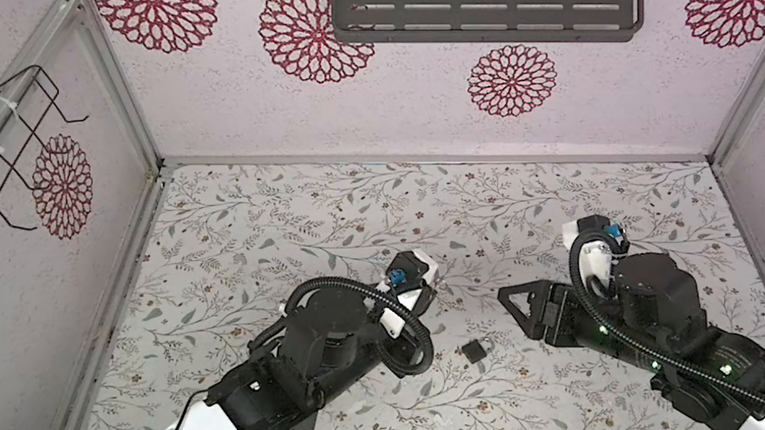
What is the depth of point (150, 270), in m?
1.07
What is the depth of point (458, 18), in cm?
94.9
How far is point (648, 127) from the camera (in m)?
1.24
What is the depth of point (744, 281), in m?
1.06
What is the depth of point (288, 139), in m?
1.25
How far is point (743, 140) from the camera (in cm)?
120.5
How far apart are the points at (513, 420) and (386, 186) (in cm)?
51.8
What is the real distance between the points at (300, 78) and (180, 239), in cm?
37.5
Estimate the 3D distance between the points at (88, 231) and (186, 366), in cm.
30.8
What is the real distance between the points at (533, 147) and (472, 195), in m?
0.20
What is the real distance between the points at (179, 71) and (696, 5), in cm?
92.5
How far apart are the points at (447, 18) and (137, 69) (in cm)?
58.5
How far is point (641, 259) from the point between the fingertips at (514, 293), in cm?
19.9
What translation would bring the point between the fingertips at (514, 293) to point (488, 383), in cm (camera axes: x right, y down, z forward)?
-0.6, 16.5, 19.7
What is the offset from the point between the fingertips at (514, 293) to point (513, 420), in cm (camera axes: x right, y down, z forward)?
2.6, 20.9, 15.6
